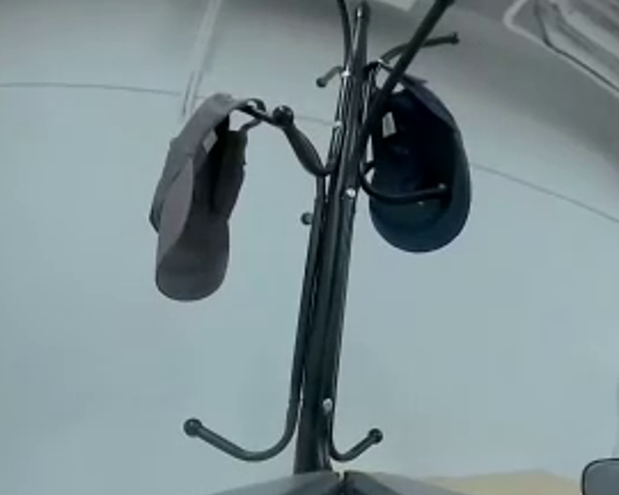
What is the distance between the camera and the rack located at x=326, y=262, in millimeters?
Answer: ~405 mm
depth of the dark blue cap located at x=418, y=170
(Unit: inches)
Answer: ~19.7 in
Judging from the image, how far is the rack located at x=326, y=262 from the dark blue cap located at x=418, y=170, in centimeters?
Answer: ~21.6 cm
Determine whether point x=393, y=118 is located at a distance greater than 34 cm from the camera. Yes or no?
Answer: yes
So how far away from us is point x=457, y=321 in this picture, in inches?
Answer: ~52.8 in
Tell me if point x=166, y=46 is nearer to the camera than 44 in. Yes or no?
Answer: no
